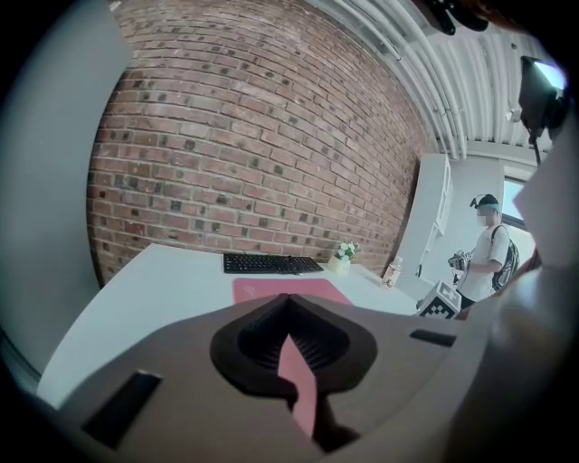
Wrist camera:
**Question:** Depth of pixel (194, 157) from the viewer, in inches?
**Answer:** 16.3

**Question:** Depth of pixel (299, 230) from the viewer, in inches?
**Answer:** 26.8

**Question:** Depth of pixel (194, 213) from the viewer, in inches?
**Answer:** 18.6

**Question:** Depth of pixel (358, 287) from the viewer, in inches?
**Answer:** 22.7

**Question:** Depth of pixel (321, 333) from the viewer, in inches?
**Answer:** 2.7

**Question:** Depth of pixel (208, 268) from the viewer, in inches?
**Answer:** 16.7

